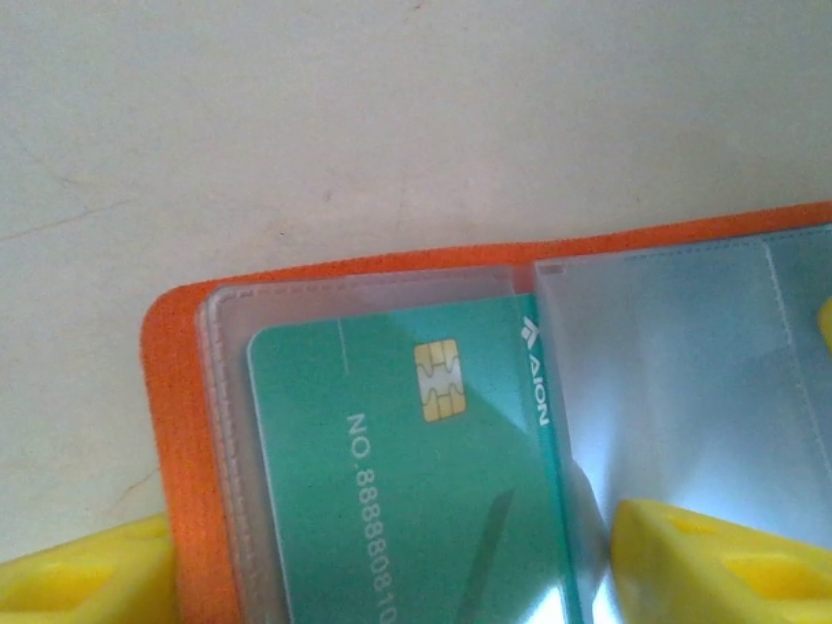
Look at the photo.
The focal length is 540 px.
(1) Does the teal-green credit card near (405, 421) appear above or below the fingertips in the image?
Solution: above
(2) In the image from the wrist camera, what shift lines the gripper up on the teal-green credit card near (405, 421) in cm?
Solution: 0.3 cm left, 2.5 cm up
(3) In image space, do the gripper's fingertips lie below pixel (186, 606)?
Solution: no
